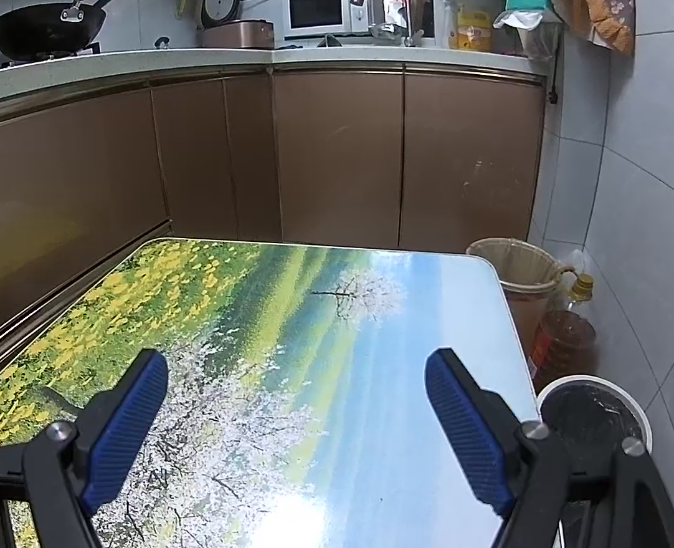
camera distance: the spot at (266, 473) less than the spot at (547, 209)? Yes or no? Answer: yes
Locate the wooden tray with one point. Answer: not in view
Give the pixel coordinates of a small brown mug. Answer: no small brown mug in view
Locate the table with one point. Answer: (241, 302)
